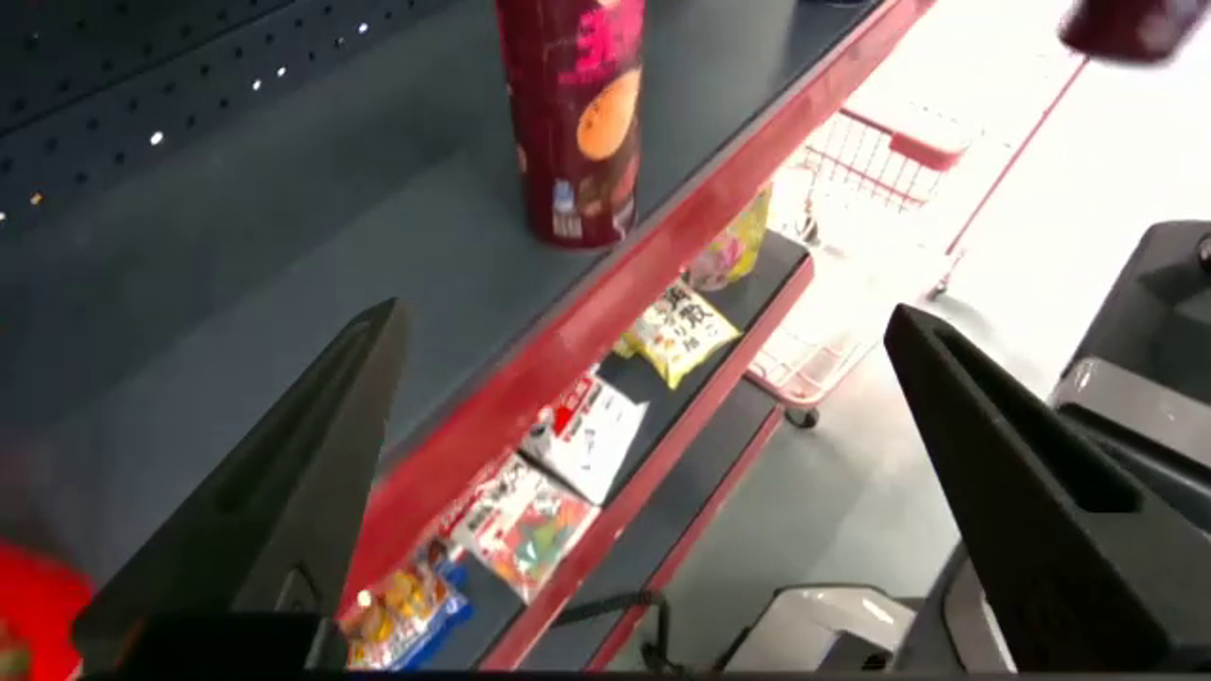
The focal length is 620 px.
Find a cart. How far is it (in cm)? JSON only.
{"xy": [890, 180], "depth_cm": 83.9}
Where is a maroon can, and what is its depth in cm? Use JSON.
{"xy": [570, 38], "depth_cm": 26.3}
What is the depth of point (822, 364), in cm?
132.5
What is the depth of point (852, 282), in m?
1.490
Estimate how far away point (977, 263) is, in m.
1.603
